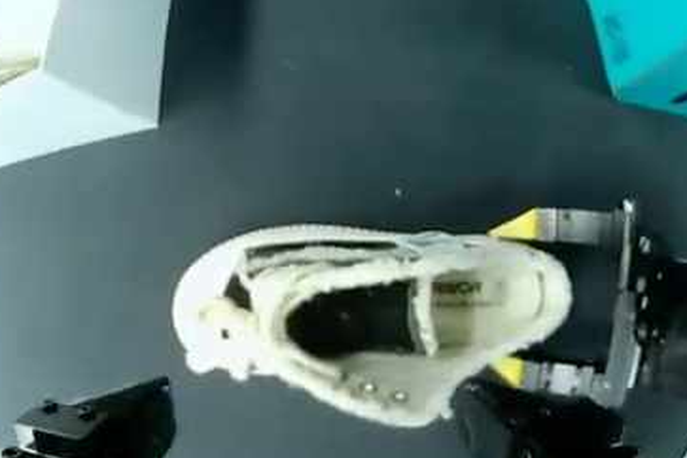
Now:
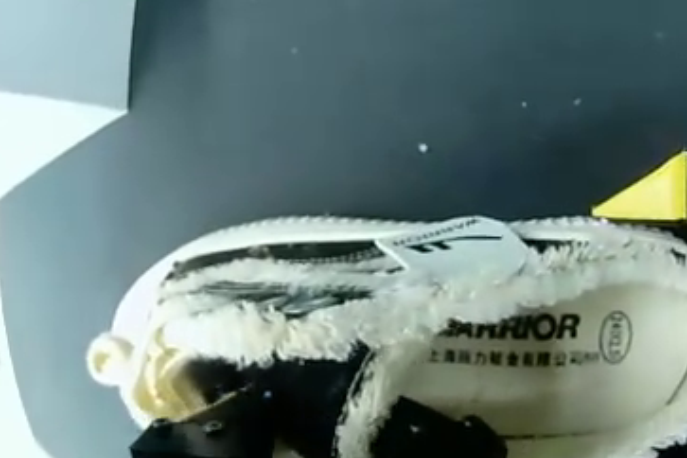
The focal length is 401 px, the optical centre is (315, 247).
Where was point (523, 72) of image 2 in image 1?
[457, 154]
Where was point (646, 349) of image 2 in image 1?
[516, 299]
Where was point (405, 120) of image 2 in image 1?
[385, 169]
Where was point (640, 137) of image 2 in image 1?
[516, 195]
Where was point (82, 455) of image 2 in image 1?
hidden
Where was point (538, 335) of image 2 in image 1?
[460, 292]
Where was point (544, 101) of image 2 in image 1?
[466, 171]
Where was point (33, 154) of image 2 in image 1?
[38, 142]
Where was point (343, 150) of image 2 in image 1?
[346, 185]
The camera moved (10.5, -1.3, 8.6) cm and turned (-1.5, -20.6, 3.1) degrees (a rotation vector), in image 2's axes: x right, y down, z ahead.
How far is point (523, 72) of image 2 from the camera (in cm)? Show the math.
Match in image 1: (457, 154)
Lens distortion: too large to triangulate
Depth by eye ≈ 13.0 cm
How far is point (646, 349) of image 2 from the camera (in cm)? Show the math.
Match in image 1: (516, 299)
Lens distortion: too large to triangulate
Depth by eye ≈ 9.3 cm
